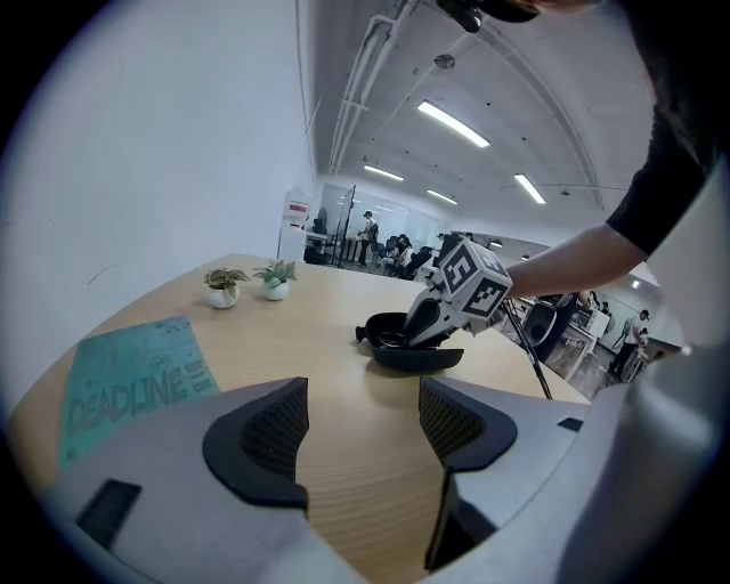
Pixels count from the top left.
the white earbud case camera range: No white earbud case in view.
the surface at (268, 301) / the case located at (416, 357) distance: 1.1 feet.
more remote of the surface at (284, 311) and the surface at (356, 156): The surface at (356, 156).
